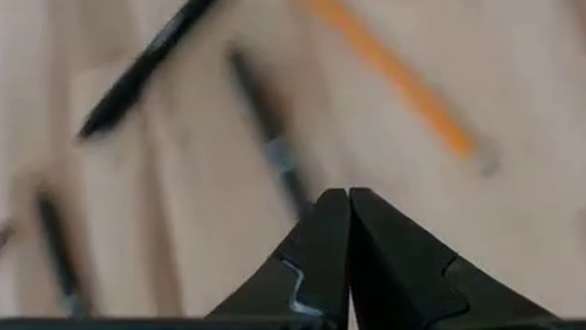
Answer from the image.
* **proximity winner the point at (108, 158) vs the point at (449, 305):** The point at (449, 305)
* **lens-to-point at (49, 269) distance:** 10.7 inches
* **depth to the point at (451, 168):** 9.6 inches
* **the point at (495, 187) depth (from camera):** 9.4 inches
